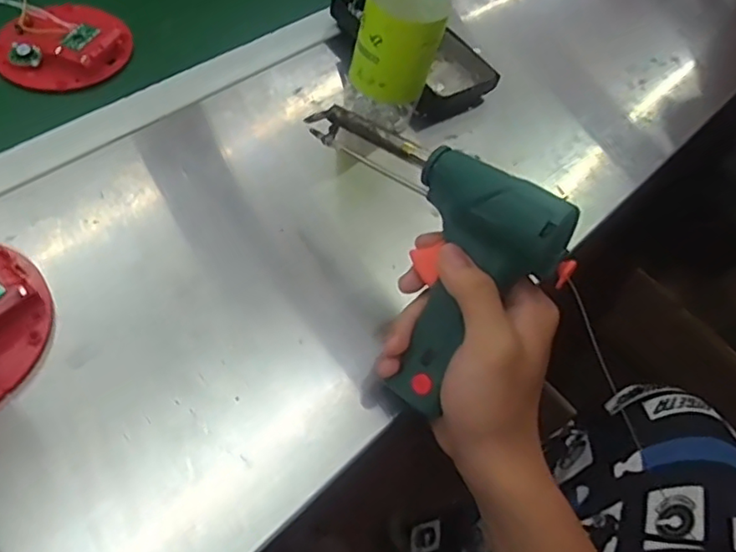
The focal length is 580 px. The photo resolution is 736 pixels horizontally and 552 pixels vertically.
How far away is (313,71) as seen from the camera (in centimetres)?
53.5

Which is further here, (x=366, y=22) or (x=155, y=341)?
(x=366, y=22)

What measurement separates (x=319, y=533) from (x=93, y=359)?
0.686 m

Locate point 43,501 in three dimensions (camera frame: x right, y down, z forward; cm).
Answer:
(-17.2, 12.0, 30.0)

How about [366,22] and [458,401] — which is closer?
[458,401]

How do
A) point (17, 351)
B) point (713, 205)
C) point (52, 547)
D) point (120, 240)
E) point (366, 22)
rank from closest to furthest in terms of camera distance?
point (52, 547), point (17, 351), point (120, 240), point (366, 22), point (713, 205)

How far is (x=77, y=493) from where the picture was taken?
0.306m

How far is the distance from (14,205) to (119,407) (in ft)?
0.578

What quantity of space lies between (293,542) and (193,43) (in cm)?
73.6

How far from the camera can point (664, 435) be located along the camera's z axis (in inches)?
21.63

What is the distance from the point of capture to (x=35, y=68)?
458 mm

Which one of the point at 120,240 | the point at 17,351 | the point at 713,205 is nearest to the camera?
the point at 17,351

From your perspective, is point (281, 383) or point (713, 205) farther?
point (713, 205)

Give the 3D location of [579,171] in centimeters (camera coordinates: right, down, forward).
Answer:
(17.7, -9.1, 52.7)

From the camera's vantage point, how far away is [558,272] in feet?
1.096

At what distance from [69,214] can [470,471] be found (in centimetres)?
31.3

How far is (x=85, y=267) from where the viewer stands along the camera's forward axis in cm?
37.0

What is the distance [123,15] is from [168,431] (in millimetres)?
421

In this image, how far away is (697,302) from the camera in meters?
1.478

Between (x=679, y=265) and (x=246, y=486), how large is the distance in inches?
52.61

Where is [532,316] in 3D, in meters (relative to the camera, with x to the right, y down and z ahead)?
(0.088, 0.021, 0.341)

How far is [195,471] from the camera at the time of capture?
32.6 cm

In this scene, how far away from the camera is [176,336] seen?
1.181 ft
